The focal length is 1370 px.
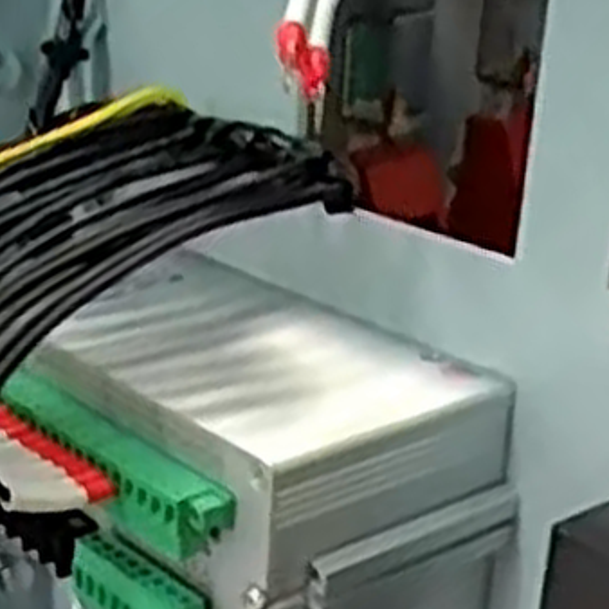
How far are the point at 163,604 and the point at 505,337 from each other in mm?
104

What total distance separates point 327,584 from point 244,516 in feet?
0.080

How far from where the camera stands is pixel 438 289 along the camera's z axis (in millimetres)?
347

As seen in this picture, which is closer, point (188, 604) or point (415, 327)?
point (188, 604)

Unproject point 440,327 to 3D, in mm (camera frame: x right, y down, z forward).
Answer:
(33, 6, 348)

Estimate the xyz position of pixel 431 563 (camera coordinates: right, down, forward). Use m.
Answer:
(0.030, 0.061, 0.325)

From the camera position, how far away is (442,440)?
320 millimetres

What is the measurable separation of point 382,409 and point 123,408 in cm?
6.1

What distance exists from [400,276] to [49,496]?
0.376 feet

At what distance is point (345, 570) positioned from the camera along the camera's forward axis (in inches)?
11.99

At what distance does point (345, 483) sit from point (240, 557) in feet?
0.092

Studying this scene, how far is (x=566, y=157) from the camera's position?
0.319 metres

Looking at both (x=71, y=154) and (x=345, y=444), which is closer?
(x=345, y=444)

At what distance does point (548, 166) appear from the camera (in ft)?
1.056

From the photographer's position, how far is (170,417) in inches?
12.30

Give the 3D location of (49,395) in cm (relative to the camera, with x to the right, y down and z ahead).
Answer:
(-6.3, 2.2, 33.3)

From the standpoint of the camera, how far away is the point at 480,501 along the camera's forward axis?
334 millimetres

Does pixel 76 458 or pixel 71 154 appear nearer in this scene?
pixel 76 458

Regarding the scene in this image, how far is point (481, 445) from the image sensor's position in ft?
1.085

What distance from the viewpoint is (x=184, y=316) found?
0.364 meters

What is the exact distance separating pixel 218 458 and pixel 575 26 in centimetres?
12.2
